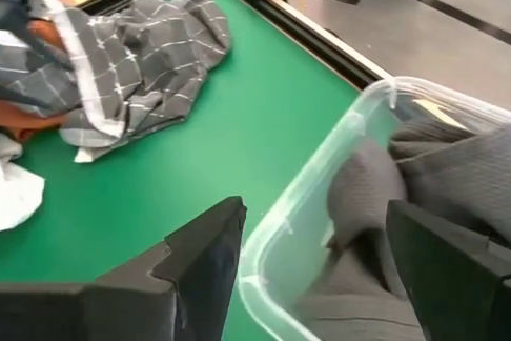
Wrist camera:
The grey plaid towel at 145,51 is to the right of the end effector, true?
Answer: No
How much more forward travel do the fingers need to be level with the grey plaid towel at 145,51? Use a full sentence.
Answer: The remaining forward travel before the fingers are even with the grey plaid towel at 145,51 is 351 millimetres.
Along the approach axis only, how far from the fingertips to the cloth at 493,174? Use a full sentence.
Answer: Moving straight along its axis, the tool tip reaches the level of the cloth at 493,174 after 72 millimetres.
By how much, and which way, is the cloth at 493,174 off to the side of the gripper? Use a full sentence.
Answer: The side-to-side move that centers the gripper on the cloth at 493,174 is 104 millimetres right.
